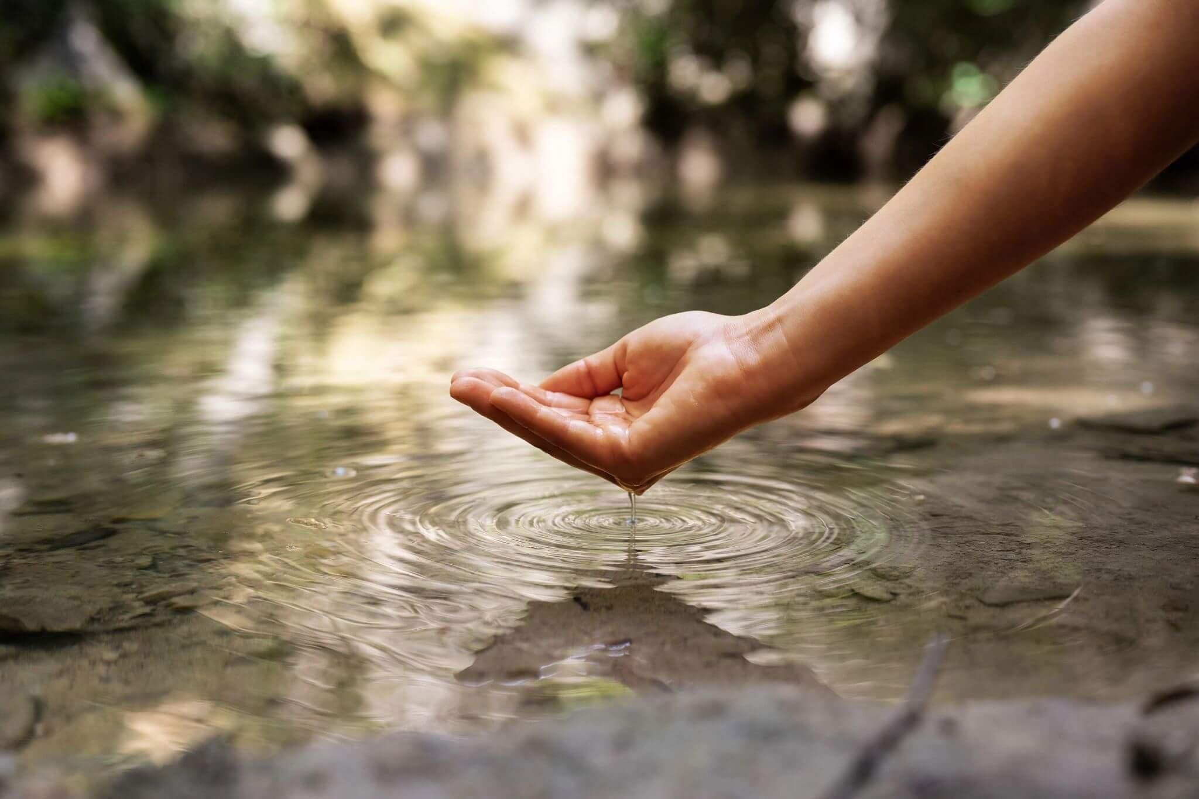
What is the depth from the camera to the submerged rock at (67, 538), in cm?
111.2
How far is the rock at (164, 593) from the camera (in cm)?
102.0
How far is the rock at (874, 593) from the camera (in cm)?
101.6
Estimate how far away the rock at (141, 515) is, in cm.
116.2
